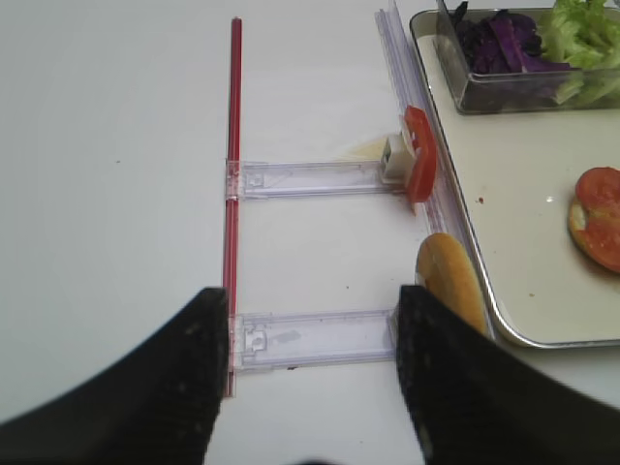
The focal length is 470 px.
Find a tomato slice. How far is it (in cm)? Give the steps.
Position in the image: (420, 184)
Opposite edges: (419, 109), (422, 200)
Size in pixels = √((422 - 419)² + (200 - 109)²) = 91 px
True size ≈ 7.6 cm
Distance from the camera = focal length × true size / size in pixels = 470 × 7.6 / 91 = 39.3 cm
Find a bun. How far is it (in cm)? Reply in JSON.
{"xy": [444, 265], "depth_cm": 27.3}
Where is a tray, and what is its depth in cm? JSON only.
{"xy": [517, 164], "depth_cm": 42.5}
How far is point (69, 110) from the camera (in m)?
0.450
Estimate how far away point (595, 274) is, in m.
0.366
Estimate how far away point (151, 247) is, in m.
0.371
